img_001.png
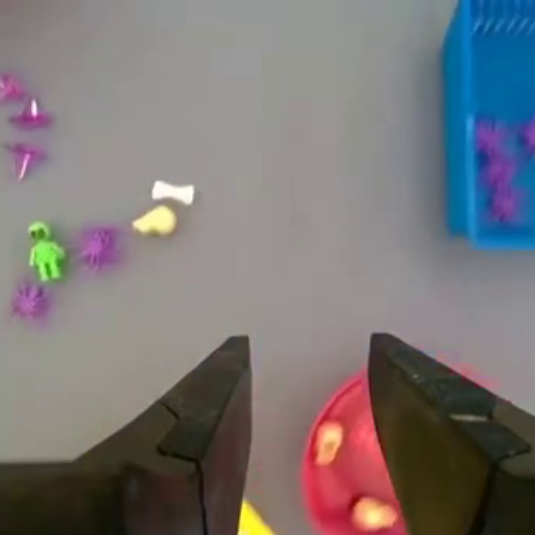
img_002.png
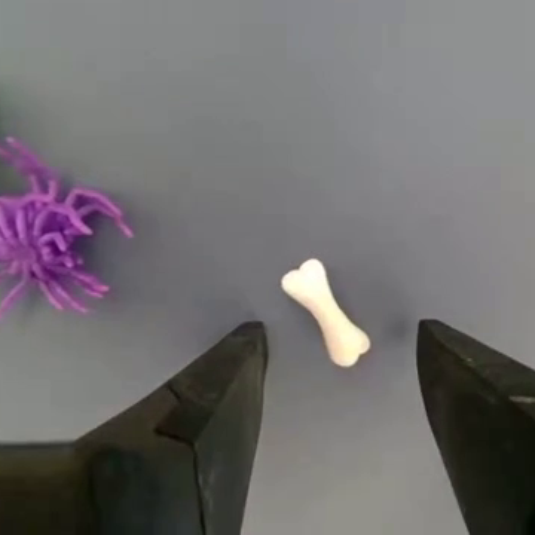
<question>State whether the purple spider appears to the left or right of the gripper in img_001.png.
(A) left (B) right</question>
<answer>(A)</answer>
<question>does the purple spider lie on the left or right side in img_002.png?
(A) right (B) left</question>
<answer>(B)</answer>
